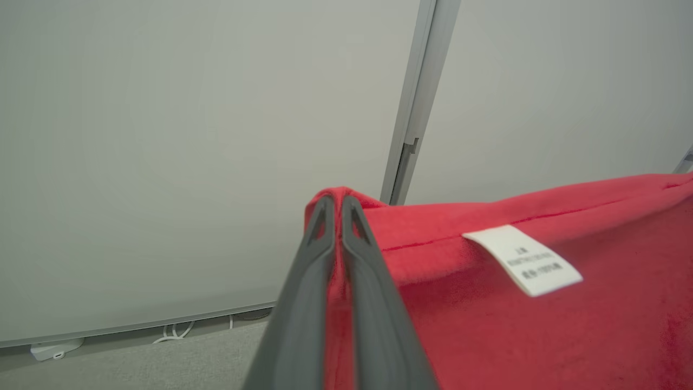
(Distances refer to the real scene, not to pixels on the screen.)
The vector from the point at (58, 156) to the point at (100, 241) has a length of 17.6 cm.
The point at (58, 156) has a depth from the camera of 40.1 cm.
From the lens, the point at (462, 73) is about 49.4 cm away.
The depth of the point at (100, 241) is 48.9 cm.
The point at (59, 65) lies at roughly 34.4 cm from the camera.
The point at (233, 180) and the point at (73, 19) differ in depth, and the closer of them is the point at (73, 19).
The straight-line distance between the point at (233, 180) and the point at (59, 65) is 28.6 cm.
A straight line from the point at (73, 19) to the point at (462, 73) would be 59.8 cm long.
